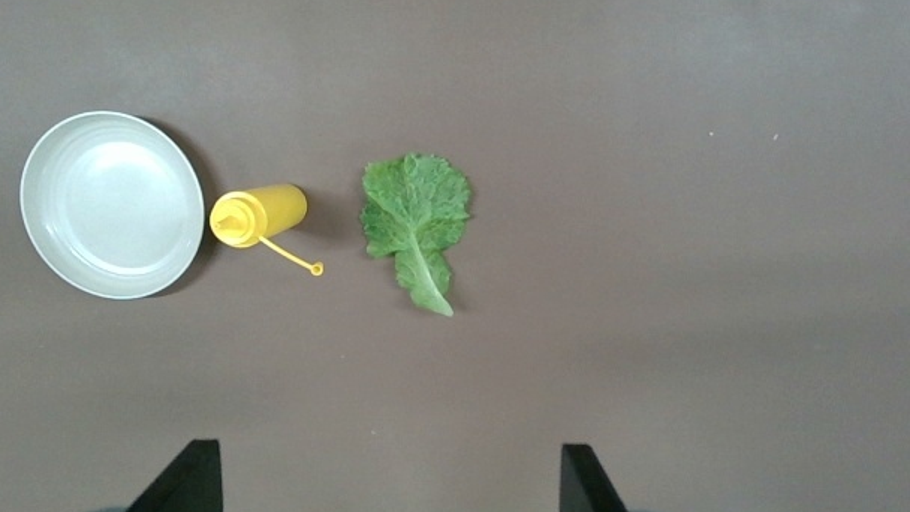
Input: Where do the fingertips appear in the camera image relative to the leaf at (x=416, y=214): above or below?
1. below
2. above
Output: 1
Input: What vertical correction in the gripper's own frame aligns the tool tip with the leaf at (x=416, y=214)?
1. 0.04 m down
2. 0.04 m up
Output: 2
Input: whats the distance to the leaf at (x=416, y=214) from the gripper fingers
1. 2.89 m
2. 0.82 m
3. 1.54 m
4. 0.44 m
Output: 4
